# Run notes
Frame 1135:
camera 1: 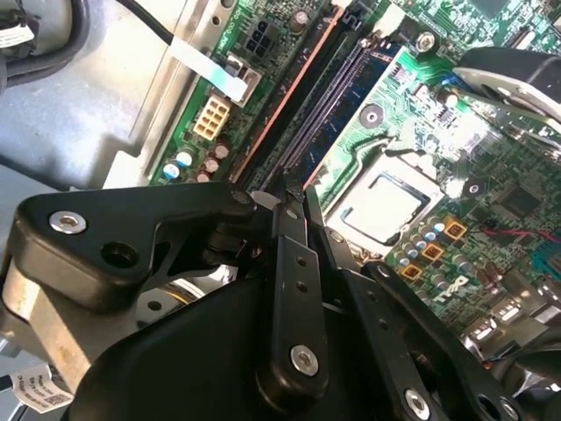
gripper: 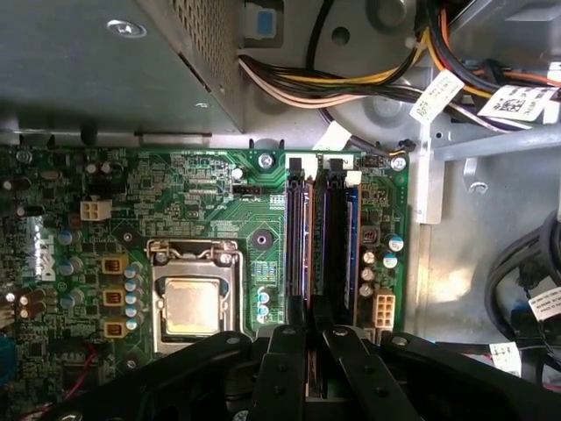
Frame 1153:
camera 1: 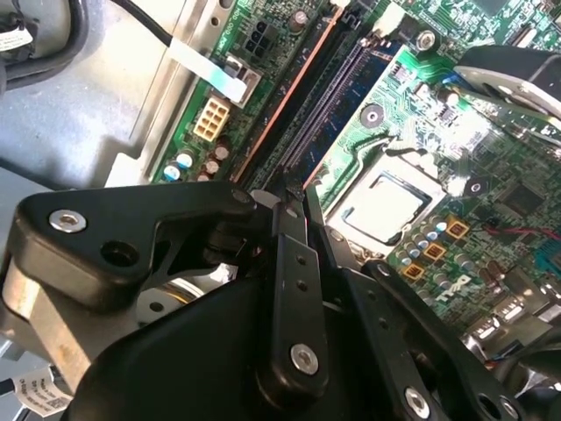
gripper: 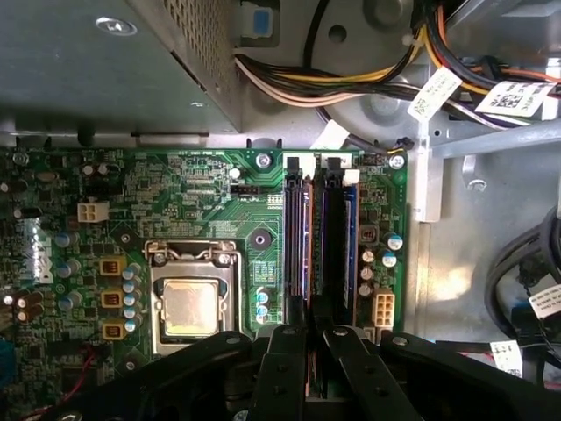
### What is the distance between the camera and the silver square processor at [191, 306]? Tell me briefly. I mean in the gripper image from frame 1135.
Roughly 193 mm.

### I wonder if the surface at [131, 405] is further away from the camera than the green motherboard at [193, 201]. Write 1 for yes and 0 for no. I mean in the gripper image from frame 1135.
0

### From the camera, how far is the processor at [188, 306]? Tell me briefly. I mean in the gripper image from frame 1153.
The processor at [188, 306] sits about 192 mm away.

